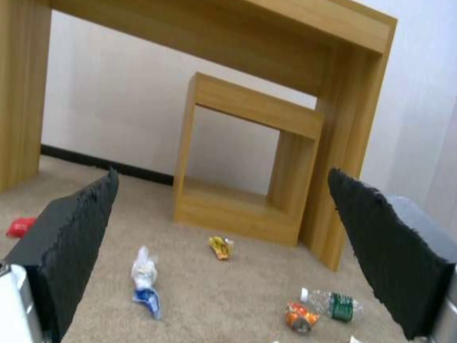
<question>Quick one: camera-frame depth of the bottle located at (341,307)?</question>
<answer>0.746 m.</answer>
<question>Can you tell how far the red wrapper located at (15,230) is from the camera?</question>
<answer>0.698 m.</answer>
